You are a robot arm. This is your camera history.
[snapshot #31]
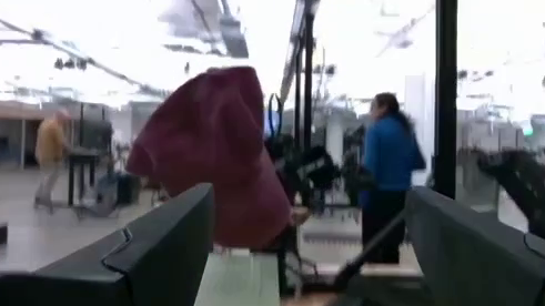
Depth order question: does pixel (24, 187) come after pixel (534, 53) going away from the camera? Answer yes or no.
Yes.
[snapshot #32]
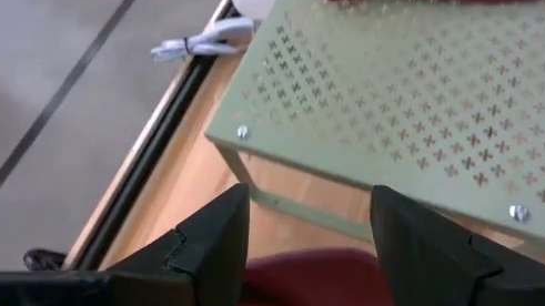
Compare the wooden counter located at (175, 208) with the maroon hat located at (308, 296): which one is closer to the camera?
maroon hat
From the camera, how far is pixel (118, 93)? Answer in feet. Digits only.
5.3
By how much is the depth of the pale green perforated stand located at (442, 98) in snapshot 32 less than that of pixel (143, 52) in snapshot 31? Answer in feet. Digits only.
13.7
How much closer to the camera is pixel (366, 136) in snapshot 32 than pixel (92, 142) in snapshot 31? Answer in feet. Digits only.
14.1
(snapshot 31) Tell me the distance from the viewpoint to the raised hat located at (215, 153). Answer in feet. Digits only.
1.3
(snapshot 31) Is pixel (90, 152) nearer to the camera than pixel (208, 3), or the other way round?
pixel (208, 3)
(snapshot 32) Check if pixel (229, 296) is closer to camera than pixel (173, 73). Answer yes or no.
Yes.
